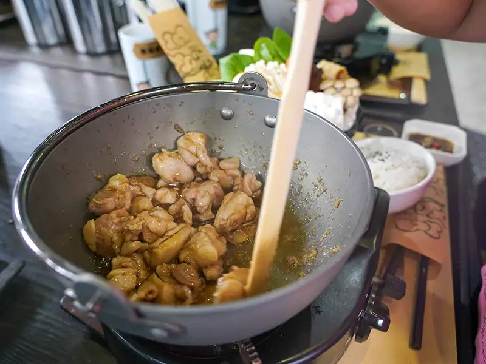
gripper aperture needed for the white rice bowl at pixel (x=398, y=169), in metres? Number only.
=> 0.094
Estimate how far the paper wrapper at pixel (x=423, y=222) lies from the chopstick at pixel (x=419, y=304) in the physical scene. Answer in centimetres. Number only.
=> 11.0
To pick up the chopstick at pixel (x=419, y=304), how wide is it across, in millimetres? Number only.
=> 9
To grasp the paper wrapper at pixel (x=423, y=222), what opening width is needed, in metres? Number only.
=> 0.068
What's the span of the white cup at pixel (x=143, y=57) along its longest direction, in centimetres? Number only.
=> 9.6
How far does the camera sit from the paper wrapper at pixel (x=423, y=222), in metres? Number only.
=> 0.608
